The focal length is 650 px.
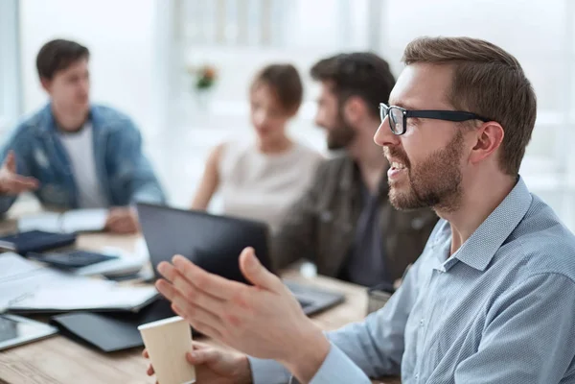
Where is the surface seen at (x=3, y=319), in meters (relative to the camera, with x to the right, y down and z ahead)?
(-0.67, 0.30, 1.55)

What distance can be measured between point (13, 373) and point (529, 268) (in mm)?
974

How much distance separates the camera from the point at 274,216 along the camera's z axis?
8.97 ft

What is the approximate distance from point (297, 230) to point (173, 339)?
128 centimetres

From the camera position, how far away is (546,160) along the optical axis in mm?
3791

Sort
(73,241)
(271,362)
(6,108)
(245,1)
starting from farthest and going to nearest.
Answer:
(245,1)
(6,108)
(73,241)
(271,362)

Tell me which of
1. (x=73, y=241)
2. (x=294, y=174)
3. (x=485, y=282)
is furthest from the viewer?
(x=294, y=174)

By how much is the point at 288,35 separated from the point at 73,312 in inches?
121

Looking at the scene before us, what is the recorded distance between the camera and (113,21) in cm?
375

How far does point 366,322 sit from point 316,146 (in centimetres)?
292

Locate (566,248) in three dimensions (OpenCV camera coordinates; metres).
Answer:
(0.44, 0.09, 1.03)

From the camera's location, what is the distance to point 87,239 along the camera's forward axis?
2.34 metres

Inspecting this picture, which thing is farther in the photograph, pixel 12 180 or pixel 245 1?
pixel 245 1

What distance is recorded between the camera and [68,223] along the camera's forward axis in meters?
2.45

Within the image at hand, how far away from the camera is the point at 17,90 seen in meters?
3.39

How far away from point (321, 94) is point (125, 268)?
1.06 m

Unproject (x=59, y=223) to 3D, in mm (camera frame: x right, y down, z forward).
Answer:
(-843, 115, 2418)

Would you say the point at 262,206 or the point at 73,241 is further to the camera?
the point at 262,206

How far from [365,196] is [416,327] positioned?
119cm

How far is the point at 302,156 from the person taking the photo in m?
2.79

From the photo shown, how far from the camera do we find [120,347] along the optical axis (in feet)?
4.54

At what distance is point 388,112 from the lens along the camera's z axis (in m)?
1.21

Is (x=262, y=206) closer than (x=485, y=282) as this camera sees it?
No
